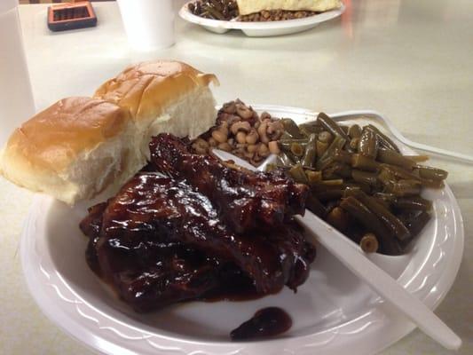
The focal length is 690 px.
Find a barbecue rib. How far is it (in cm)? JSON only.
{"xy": [195, 234], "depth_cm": 32.1}
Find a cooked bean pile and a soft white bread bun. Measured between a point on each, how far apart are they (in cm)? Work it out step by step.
Cooked bean pile: pixel (360, 181), depth ≈ 38.8 cm
Soft white bread bun: pixel (163, 98), depth ≈ 42.4 cm
Offset across the image ≈ 12.6 cm
Depth offset = 42.4 - 38.8 = 3.6 cm
Distance = √(offset across the image² + depth offset²) = √(12.6² + 3.6²) = 13.1 cm
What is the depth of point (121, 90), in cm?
42.3
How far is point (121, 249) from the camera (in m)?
0.34
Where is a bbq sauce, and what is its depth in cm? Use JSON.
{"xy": [263, 325], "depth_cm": 32.0}
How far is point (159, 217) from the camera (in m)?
0.33
